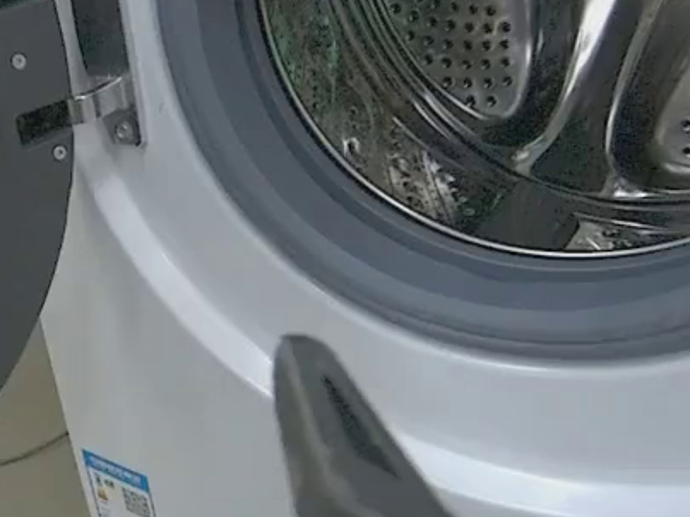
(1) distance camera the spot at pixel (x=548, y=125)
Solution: Estimated at 0.793 m.
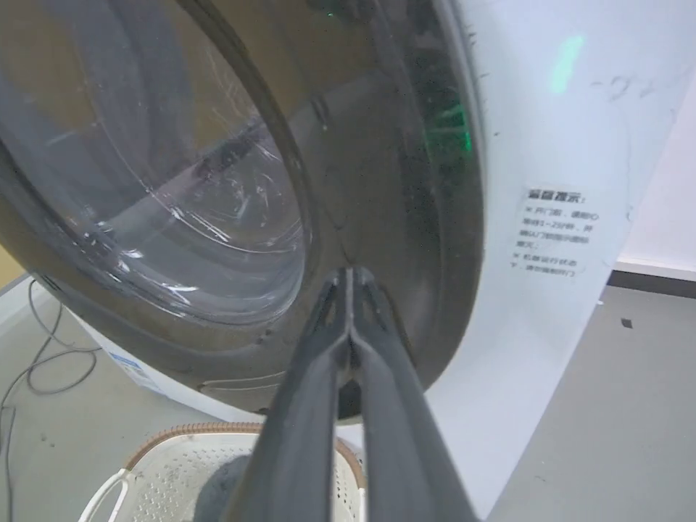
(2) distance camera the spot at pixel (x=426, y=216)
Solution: Estimated at 0.150 m.
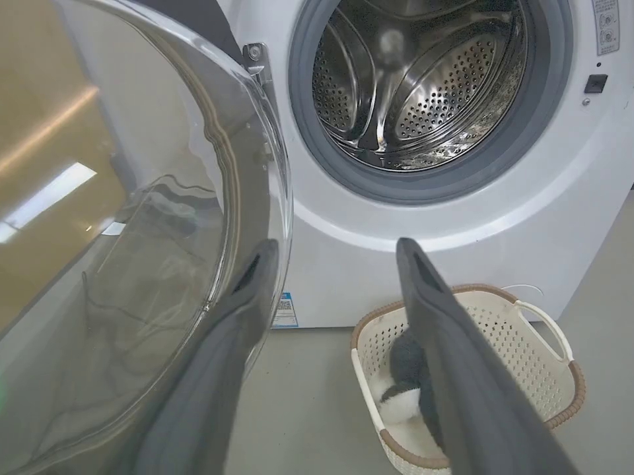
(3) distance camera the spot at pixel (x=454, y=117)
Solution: Estimated at 0.735 m.
